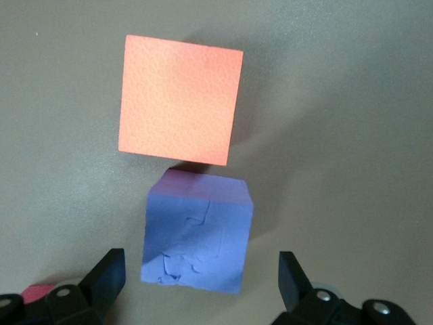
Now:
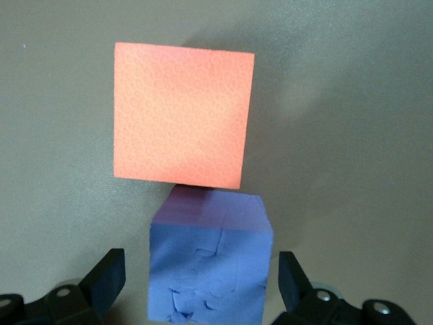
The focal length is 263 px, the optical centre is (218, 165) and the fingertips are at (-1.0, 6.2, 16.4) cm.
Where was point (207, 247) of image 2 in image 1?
[196, 216]
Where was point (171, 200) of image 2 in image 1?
[165, 178]
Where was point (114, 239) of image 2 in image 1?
[109, 216]
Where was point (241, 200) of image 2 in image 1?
[227, 182]
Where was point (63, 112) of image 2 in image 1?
[69, 96]
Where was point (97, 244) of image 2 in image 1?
[93, 220]
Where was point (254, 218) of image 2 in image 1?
[238, 195]
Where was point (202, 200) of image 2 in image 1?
[193, 180]
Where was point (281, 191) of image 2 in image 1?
[263, 177]
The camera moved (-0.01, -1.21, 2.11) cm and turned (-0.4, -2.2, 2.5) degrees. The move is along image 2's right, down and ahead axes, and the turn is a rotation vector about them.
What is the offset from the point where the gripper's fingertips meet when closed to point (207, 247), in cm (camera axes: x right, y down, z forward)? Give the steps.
Match in image 1: (196, 216)
Lens distortion: small
With the camera's turn undone = (196, 216) rotated by (0.4, 2.2, -2.5) degrees = (208, 215)
Disparity in y = 215 - 247 = -32 px
Pixels from centre = 215 - 165 = 50 px
Depth = (focal length * move down - pixels from centre * move ahead) / disparity = (263 * (-1.21) - 50 * 2.11) / (-32) = (-318.23 - 105.5) / (-32) = -423.73 / (-32) = 13.2 cm
Right of the camera = (x - centre x) * depth / focal length = (207 - 218) * 13.2 / 263 = -0.6 cm
Down from the camera = (y - centre y) * depth / focal length = (247 - 165) * 13.2 / 263 = 4.1 cm
Offset = (right, down, depth) - fingertips = (-0.6, 4.1, 13.2) - (-1.0, 6.2, 16.4) = (0.4, -2.1, -3.2) cm
Between the fingers? no
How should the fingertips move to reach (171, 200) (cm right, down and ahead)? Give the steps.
Match in image 1: (165, 178)
Lens distortion: small
With the camera's turn undone = (165, 178) rotated by (0.4, 2.2, -2.5) degrees = (176, 178)
Disparity in y = 178 - 200 = -22 px
Pixels from centre = 178 - 165 = 13 px
Depth = (focal length * move down - pixels from centre * move ahead) / disparity = (263 * (-1.21) - 13 * 2.11) / (-22) = (-318.23 - 27.43) / (-22) = -345.66 / (-22) = 15.7 cm
Right of the camera = (x - centre x) * depth / focal length = (171 - 218) * 15.7 / 263 = -2.8 cm
Down from the camera = (y - centre y) * depth / focal length = (200 - 165) * 15.7 / 263 = 2.1 cm
Offset = (right, down, depth) - fingertips = (-2.8, 2.1, 15.7) - (-1.0, 6.2, 16.4) = (-1.8, -4.1, -0.7) cm
Between the fingers? no
